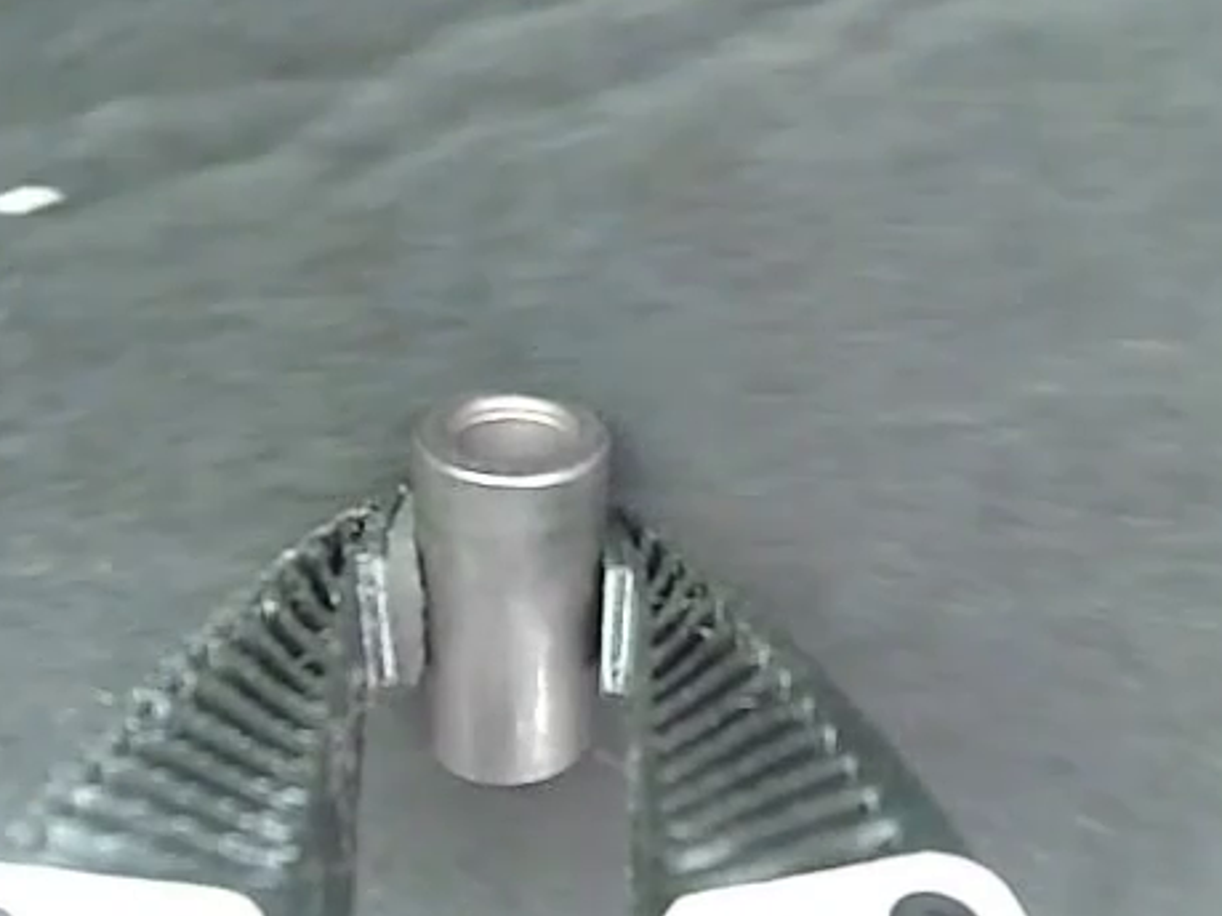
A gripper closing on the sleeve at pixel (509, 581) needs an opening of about 0.016 m.
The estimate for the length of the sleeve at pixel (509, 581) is 0.040 m.
